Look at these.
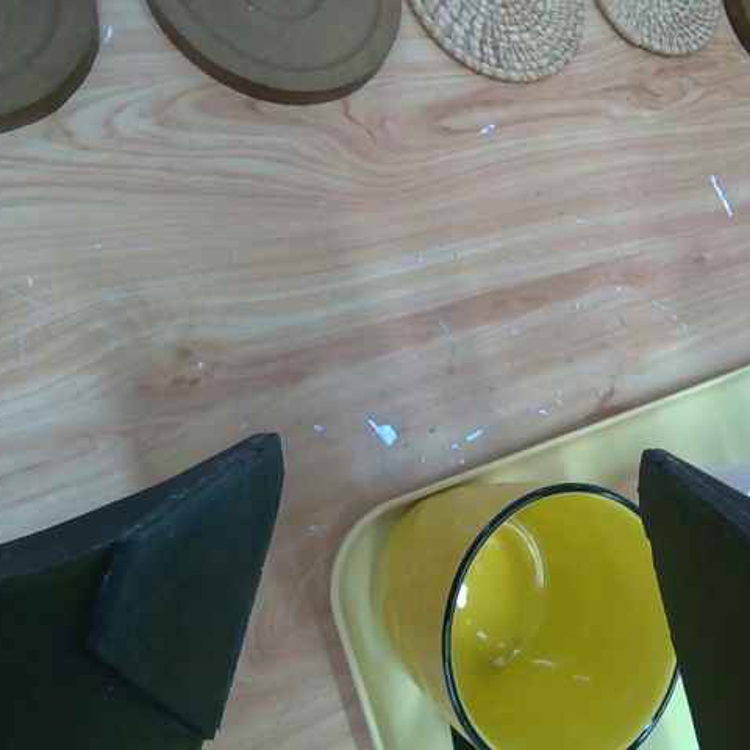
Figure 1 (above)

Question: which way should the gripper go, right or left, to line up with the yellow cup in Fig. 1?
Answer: right

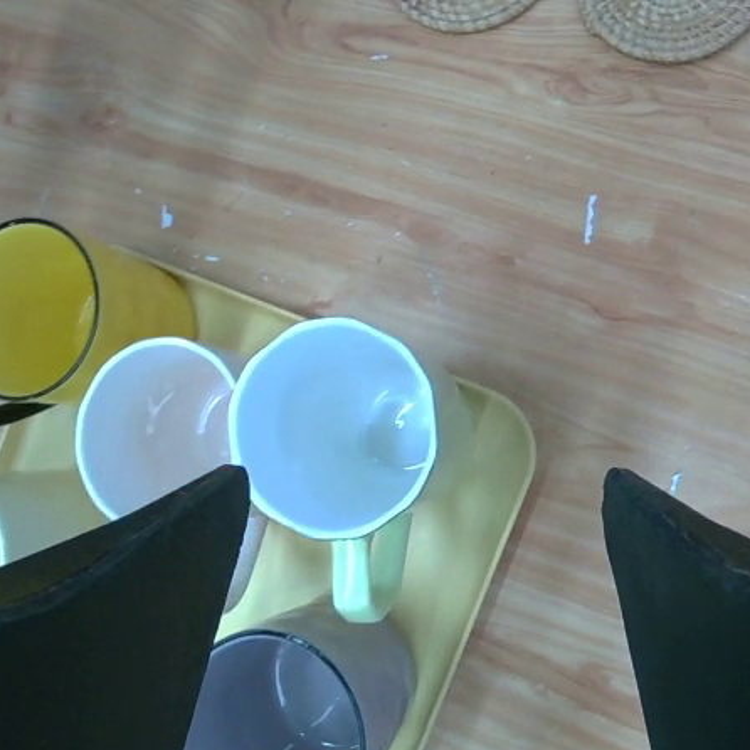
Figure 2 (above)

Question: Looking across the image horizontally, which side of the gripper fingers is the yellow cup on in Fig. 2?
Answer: left

